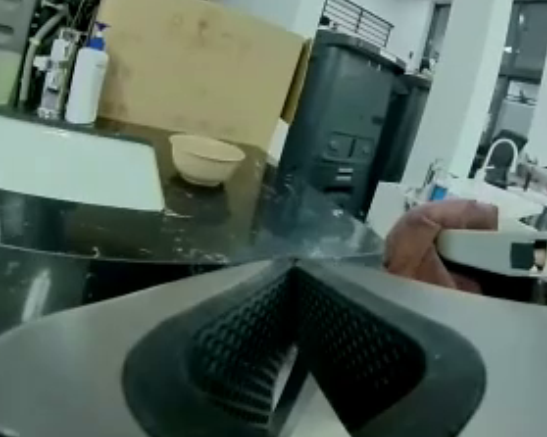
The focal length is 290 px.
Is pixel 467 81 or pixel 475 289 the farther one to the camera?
pixel 467 81

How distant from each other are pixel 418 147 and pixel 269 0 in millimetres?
1036

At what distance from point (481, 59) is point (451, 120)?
32.4cm

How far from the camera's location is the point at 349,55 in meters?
1.128

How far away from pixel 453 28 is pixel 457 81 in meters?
0.297

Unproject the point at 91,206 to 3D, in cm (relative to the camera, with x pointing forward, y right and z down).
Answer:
(29.4, -19.1, -0.3)

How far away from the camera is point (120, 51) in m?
0.547

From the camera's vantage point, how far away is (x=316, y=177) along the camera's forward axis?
1.335 metres

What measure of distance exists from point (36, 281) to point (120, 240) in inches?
3.13

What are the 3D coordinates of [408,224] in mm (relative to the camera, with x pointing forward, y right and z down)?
(254, 118, 10)

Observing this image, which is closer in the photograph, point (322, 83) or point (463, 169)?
point (322, 83)

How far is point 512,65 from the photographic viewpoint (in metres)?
3.950

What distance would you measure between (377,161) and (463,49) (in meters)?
0.831

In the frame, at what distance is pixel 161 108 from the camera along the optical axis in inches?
26.16

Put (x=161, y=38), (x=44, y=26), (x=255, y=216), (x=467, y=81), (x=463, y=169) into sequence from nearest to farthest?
(x=255, y=216) < (x=161, y=38) < (x=44, y=26) < (x=467, y=81) < (x=463, y=169)

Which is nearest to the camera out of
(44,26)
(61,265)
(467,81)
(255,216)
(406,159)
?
(61,265)

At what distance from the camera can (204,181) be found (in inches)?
16.71

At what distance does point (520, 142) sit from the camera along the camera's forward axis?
2391mm

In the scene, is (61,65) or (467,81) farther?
(467,81)

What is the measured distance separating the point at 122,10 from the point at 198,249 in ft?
1.861

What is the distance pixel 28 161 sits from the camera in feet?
1.069

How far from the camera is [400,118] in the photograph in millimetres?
1648

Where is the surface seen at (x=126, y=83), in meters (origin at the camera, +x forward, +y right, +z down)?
(0.594, -0.346, -0.291)
